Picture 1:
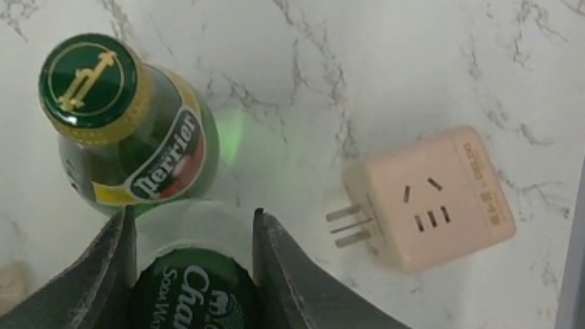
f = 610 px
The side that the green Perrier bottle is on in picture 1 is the left.
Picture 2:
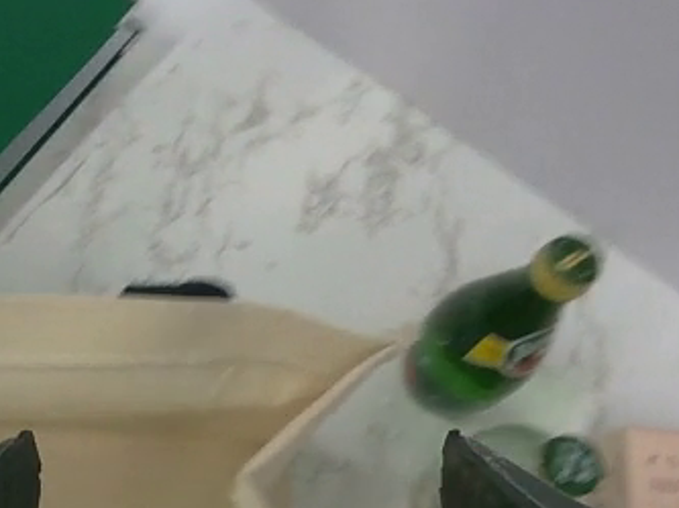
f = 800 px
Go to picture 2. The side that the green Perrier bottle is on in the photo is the right.
